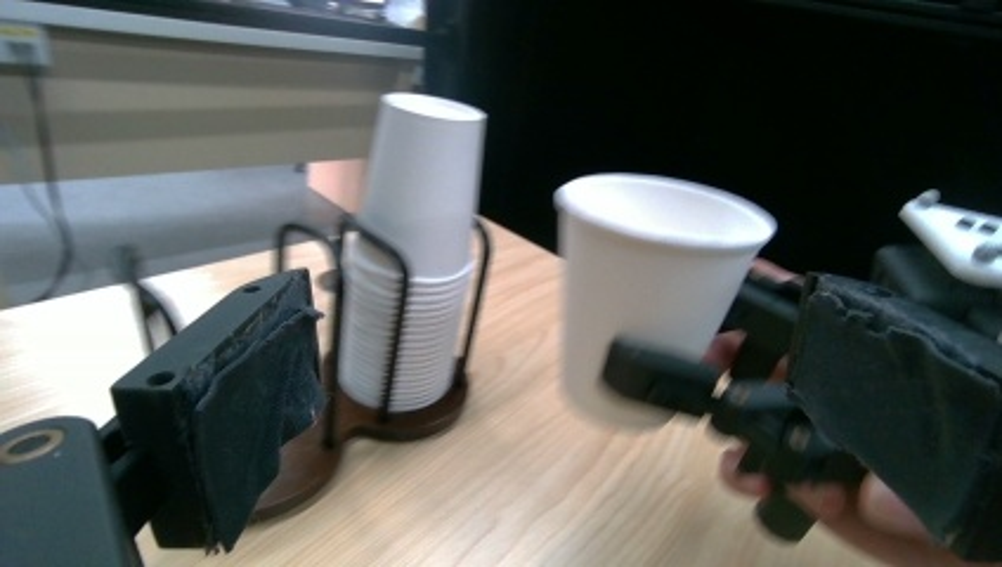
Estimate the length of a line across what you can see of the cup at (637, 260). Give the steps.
Actual span ~ 10.8 cm
Edge pixels: (564, 392), (682, 181)
Span in pixels = sqrt((682 - 564)**2 + (392 - 181)**2) = 242 px
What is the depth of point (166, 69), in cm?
125.5
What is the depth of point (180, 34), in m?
1.228
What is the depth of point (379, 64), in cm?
165.5
